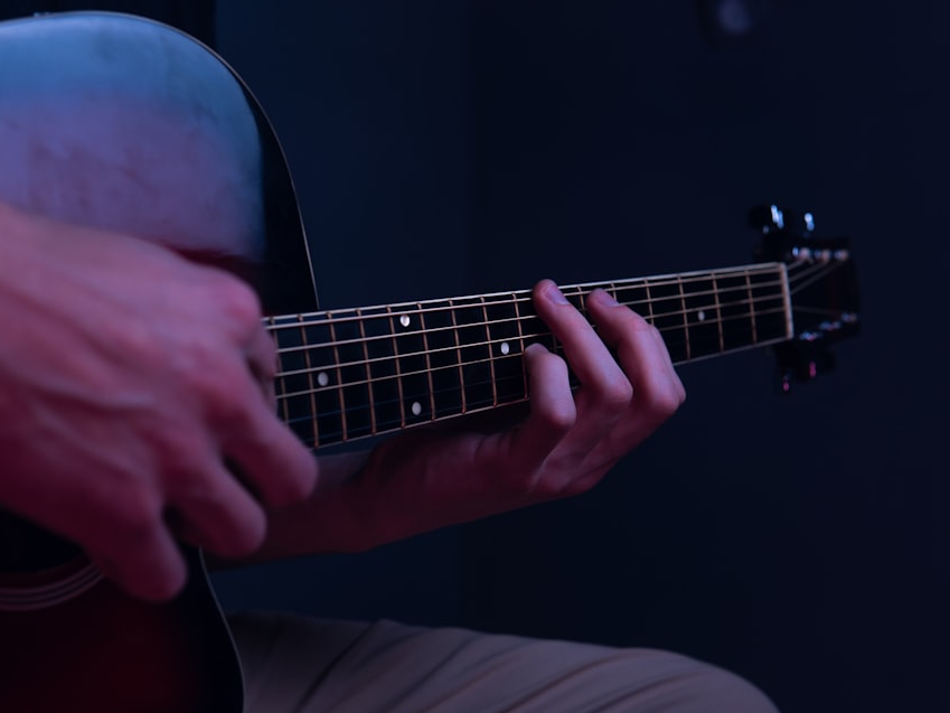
the guitar headstock at pixel <810, 290> camera depth:
113.8cm.
the guitar neck at pixel <490, 348> camera depth:
87.5cm.
the point at <313, 62> camera depth:
154.3cm.
